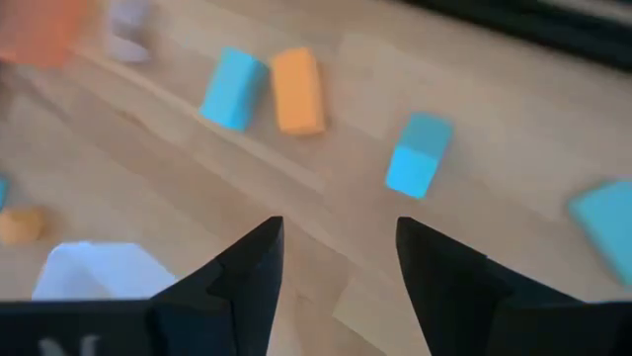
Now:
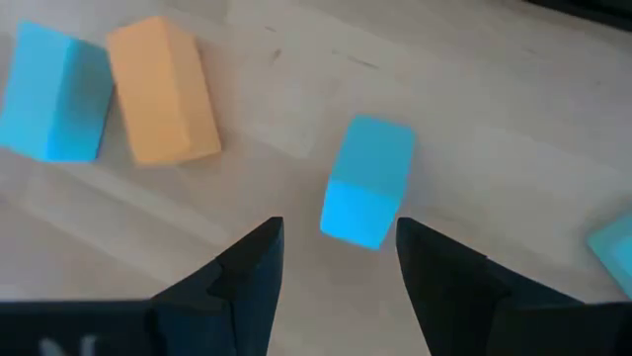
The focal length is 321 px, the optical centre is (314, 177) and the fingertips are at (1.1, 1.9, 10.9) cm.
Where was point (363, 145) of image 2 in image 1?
[418, 128]
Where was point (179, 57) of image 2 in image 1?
[312, 72]
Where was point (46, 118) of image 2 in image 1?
[230, 103]
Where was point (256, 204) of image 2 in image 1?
[344, 165]
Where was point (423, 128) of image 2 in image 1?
[458, 122]
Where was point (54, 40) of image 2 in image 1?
[243, 60]
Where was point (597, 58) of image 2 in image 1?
[581, 84]
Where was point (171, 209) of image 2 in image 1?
[289, 165]
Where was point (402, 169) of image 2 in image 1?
[441, 143]
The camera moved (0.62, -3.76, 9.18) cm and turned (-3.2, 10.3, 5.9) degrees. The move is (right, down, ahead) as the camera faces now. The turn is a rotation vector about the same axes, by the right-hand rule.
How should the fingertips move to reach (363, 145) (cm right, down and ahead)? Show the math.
In image 1: (418, 128)
Lens distortion: small
Without the rotation = (418, 128) rotated by (3.2, -10.3, -5.9) degrees = (352, 104)
Disparity in y = 104 - 145 = -41 px
Pixels from centre = 104 - 177 = -73 px
Depth = (focal length * move down - pixels from centre * move ahead) / disparity = (321 * (-3.76) - (-73) * 9.18) / (-41) = (-1206.96 - (-670.14)) / (-41) = -536.82 / (-41) = 13.1 cm
Right of the camera = (x - centre x) * depth / focal length = (363 - 314) * 13.1 / 321 = 2.0 cm
Down from the camera = (y - centre y) * depth / focal length = (145 - 177) * 13.1 / 321 = -1.3 cm
From the fingertips = (right, down, depth) - fingertips = (2.0, -1.3, 13.1) - (1.1, 1.9, 10.9) = (0.9, -3.2, 2.2) cm
If I closed now, would that point be between the fingertips? no
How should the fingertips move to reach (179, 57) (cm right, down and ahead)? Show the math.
In image 1: (312, 72)
Lens distortion: small
Without the rotation = (312, 72) rotated by (3.2, -10.3, -5.9) degrees = (241, 53)
Disparity in x = 241 - 179 = 62 px
Pixels from centre = 241 - 314 = -73 px
Depth = (focal length * move right - pixels from centre * move ahead) / disparity = (321 * 0.62 - (-73) * 9.18) / 62 = (199.02 - (-670.14)) / 62 = 869.16 / 62 = 14.0 cm
Right of the camera = (x - centre x) * depth / focal length = (179 - 314) * 14.0 / 321 = -5.9 cm
Down from the camera = (y - centre y) * depth / focal length = (57 - 177) * 14.0 / 321 = -5.2 cm
From the fingertips = (right, down, depth) - fingertips = (-5.9, -5.2, 14.0) - (1.1, 1.9, 10.9) = (-7.0, -7.1, 3.1) cm
If I closed now, would that point be between the fingertips? no
